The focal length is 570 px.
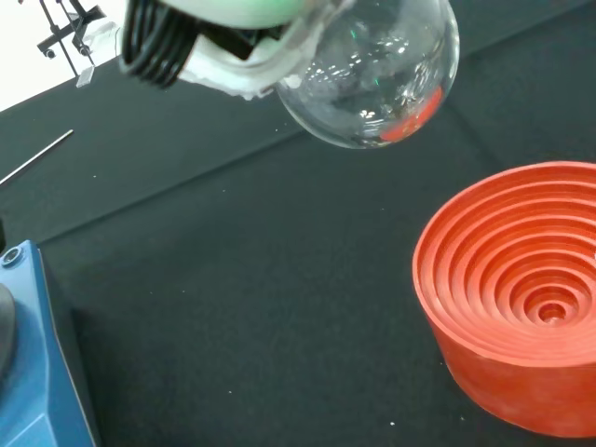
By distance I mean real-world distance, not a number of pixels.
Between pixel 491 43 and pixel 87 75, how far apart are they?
1.619ft

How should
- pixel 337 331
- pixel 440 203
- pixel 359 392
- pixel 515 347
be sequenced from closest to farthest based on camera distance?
pixel 515 347 → pixel 359 392 → pixel 337 331 → pixel 440 203

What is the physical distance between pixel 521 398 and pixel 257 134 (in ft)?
0.999

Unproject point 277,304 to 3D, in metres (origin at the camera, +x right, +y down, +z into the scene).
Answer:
(-0.013, 0.044, 0.310)

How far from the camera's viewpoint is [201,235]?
382 mm

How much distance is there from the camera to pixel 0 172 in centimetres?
59.1

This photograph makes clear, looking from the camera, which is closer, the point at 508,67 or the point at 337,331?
the point at 337,331

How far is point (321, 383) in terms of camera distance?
0.868ft

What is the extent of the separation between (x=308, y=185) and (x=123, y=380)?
163 millimetres

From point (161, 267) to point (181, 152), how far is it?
0.135 m

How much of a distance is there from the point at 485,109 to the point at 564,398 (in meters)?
0.219

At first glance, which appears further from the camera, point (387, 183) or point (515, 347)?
point (387, 183)

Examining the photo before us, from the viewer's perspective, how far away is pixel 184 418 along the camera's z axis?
0.280 metres

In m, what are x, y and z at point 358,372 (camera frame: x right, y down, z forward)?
(0.026, 0.068, 0.261)

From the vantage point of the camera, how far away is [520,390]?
0.625 ft

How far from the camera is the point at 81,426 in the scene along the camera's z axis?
25.7 cm

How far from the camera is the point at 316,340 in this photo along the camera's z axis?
0.283 m

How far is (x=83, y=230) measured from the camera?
44.6cm

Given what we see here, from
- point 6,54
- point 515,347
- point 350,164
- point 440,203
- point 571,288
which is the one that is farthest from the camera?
point 6,54

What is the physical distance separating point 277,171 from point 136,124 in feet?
0.697

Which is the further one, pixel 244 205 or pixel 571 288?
pixel 244 205

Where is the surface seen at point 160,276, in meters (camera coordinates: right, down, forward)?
(-0.090, 0.034, 0.368)

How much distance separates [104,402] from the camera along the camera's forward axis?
12.12 inches
